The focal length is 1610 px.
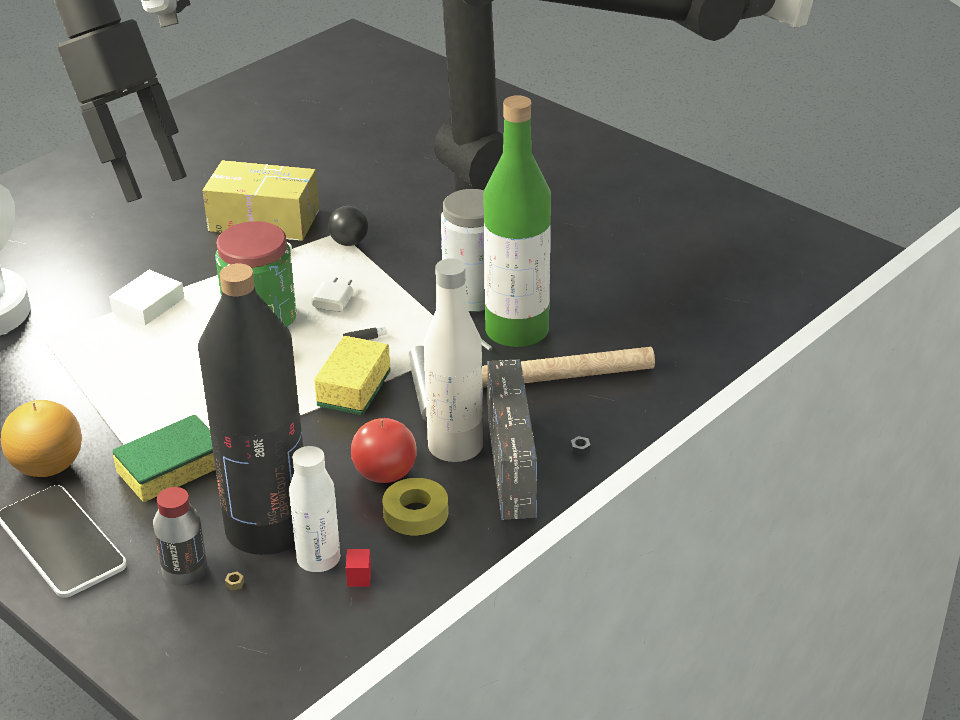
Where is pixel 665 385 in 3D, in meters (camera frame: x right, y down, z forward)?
(0.211, 0.029, 1.825)

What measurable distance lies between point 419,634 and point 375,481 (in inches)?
16.81

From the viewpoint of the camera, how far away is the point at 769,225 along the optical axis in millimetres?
2093

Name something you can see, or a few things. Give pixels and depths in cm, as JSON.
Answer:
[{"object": "bottle", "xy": [179, 538], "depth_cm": 154.3}, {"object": "phone", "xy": [61, 541], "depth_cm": 162.0}]

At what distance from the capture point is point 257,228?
188.4cm

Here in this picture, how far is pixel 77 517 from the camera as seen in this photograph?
164.9 centimetres

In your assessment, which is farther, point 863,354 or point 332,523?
point 863,354

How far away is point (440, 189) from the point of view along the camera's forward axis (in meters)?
2.176

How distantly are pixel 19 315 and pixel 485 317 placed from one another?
55.8cm

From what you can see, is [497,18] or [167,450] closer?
[167,450]

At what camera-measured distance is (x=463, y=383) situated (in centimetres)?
166.2

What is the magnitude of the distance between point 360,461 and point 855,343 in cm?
52.4

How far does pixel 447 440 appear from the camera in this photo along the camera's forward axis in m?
1.707

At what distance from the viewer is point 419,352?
1834 millimetres

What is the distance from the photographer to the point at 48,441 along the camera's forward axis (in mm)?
1667

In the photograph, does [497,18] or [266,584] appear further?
[497,18]

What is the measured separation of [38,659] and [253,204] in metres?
0.951

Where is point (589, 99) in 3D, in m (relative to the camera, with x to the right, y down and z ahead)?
(0.277, -0.659, 4.070)
